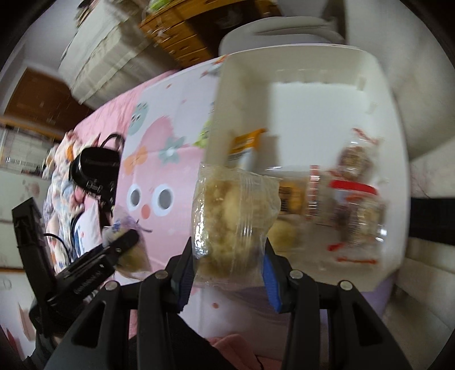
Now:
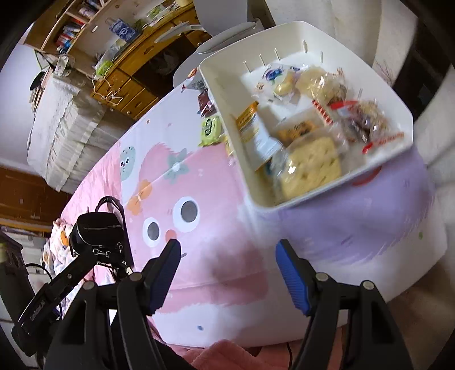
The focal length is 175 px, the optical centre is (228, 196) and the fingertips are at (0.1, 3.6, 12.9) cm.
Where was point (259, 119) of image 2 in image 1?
[250, 159]
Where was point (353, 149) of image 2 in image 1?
[321, 237]
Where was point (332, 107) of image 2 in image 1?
[332, 184]
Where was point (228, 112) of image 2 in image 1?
[230, 126]
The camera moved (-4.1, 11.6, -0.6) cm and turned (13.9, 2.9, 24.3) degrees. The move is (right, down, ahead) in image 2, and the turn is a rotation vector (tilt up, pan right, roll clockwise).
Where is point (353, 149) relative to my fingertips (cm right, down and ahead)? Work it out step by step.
Match in image 1: (321, 237)
Lens distortion: too large to triangulate
Depth by eye ≈ 19.0 cm
Right of the camera ≈ 17.1 cm
Down from the camera ≈ -6.5 cm
From the fingertips = (right, down, depth) - fingertips = (17.1, -6.5, 19.0) - (0.1, 3.6, 12.9) = (17.0, -10.1, 6.1) cm
Would closing now pinch that exact spot? no
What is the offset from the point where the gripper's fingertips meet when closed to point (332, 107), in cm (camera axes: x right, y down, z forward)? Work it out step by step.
Match in image 1: (332, 184)
Lens distortion: too large to triangulate
Depth by eye ≈ 19.5 cm
Right of the camera ≈ 14.9 cm
Down from the camera ≈ -12.7 cm
From the fingertips = (right, down, depth) - fingertips = (14.9, -12.7, 19.5) - (0.1, 3.6, 12.9) = (14.8, -16.3, 6.6) cm
Would closing now pinch that exact spot? no
